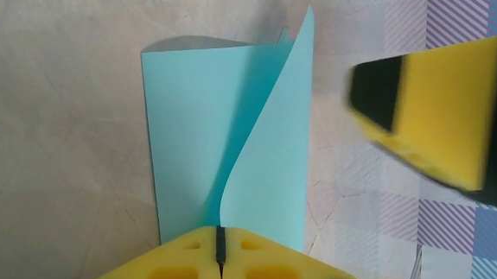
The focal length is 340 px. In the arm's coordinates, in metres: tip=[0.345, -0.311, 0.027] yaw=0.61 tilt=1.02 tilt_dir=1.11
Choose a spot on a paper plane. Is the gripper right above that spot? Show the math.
Paper plane: pixel (198, 126)
Where the gripper would land: (197, 240)
Gap right in the image: about -0.003 m
Gap up in the image: about 0.033 m
Image right, in the arm's axes = (cos(yaw), sin(yaw)) = (cos(0.61), sin(0.61)) = (0.820, 0.573)
Image up, in the arm's axes = (-sin(yaw), cos(yaw)) = (-0.573, 0.820)
Move = gap right * image right + gap up * image up = -0.003 * (0.820, 0.573) + 0.033 * (-0.573, 0.820) = (-0.021, 0.025) m
New position = tip + move = (0.345, -0.311) + (-0.021, 0.025) = (0.324, -0.286) m
Length of the move = sqrt((-0.021)^2 + 0.025^2) = 0.033 m
Lined up (within 0.02 m)? 0.033 >= 0.02, so no
